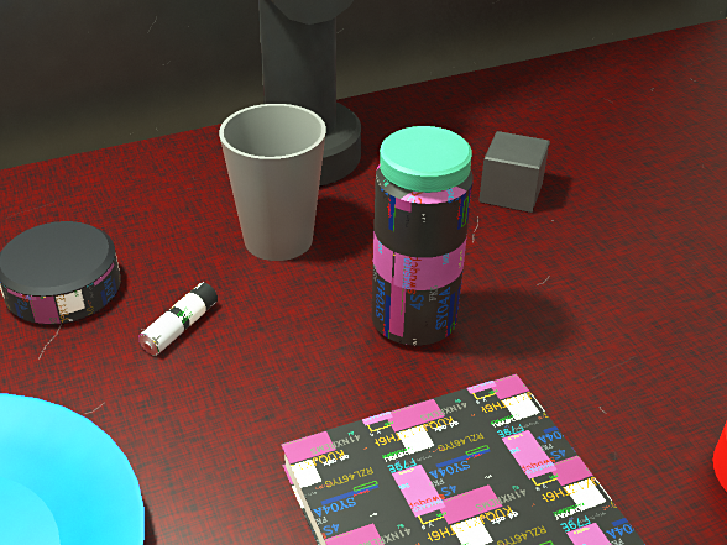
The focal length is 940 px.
If you measured from the camera, how much farther would the cube near <513, 171> be than the battery near <178, 319>? Tell me briefly.
The gap is 11.1 cm.
If you measured from the camera, how much farther would the spot at <322, 139> be than the jar near <420, 234>? Tell me briefly.
The gap is 8.8 cm.
If you measured from the camera, how much farther would the spot at <179, 145> be than the spot at <71, 522>? Tell me briefly.
The gap is 32.4 cm.
closer one? the spot at <366, 372> / the spot at <608, 506>
Tell me briefly.
The spot at <608, 506> is closer to the camera.
How far off is the cup near <275, 182> from whoever took this picture? Tell me briefly.
Its depth is about 66.6 cm.
What is the distance between the camera and the spot at <535, 266>? Tell me briefly.
72.3 cm.
From the camera, how far is the spot at <617, 530>? Tell me briefly.
Roughly 51.4 cm from the viewpoint.
